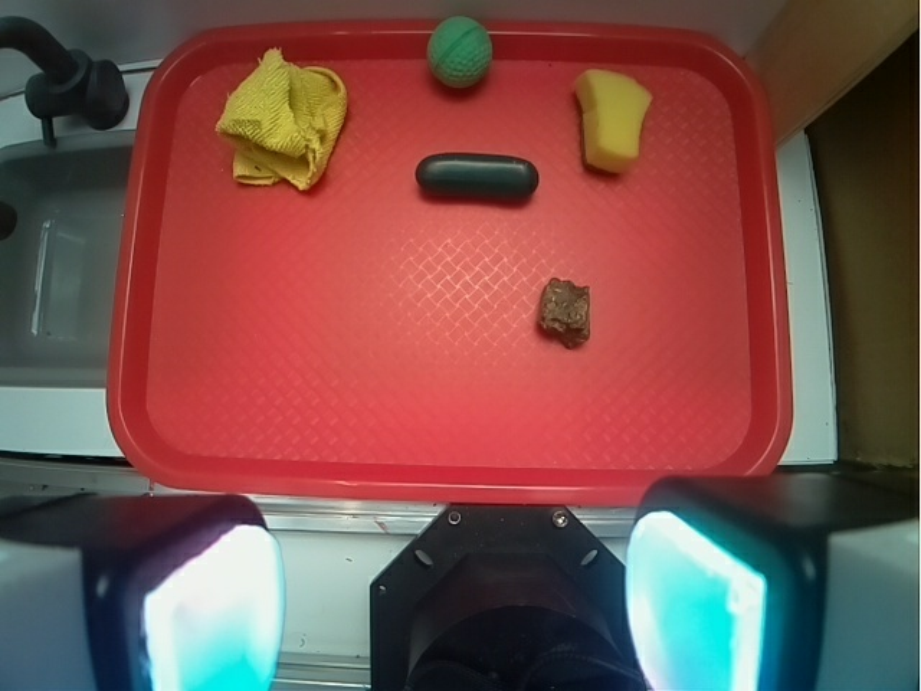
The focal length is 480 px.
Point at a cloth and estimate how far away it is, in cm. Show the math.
Position in the image: (285, 121)
Edge pixels: (256, 184), (302, 68)
Span in pixels = sqrt((302 - 256)^2 + (184 - 68)^2) = 125 px
Real span ≈ 7.7 cm
Depth = focal length * real span / span in pixels = 480 * 7.7 / 125 = 29.6 cm
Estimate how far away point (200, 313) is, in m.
0.299
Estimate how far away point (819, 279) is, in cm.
30.0
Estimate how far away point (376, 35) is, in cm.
30.1
